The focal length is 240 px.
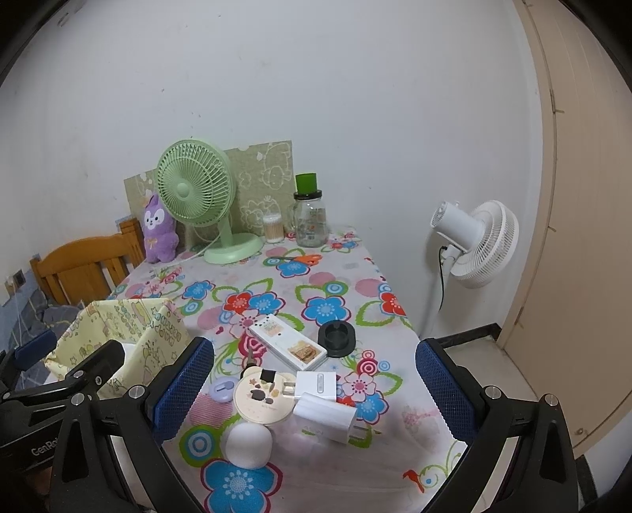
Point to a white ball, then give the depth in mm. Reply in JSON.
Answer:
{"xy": [249, 440], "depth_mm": 196}

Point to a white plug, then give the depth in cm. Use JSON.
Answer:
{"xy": [326, 418], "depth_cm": 19.6}

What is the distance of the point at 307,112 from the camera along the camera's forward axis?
1.967 ft

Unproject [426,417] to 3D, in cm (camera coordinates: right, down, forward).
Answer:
(12.6, 16.5, 21.5)

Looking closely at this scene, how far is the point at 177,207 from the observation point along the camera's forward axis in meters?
0.501

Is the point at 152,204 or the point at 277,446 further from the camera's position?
the point at 152,204

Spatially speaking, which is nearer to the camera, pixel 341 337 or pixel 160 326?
pixel 160 326

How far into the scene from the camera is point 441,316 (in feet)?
3.409

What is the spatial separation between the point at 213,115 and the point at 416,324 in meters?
1.118

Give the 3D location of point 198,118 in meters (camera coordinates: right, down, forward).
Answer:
(-0.351, -0.460, 0.569)

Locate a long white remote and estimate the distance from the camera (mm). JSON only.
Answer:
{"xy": [288, 341], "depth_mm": 321}

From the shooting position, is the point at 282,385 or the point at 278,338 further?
the point at 278,338

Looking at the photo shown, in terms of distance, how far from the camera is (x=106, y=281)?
0.777 meters

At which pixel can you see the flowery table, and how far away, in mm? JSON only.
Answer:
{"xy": [316, 284], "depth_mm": 482}

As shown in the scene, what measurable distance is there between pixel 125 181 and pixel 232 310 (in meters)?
0.669

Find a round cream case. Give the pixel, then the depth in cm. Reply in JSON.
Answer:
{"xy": [262, 396], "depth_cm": 25.2}

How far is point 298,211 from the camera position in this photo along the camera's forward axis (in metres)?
0.608

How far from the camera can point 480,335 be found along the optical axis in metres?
1.135

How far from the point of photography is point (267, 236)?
695 millimetres

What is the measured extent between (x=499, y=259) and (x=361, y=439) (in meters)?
0.579

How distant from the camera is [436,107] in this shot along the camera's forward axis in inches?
23.38

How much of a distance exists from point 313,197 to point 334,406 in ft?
1.594
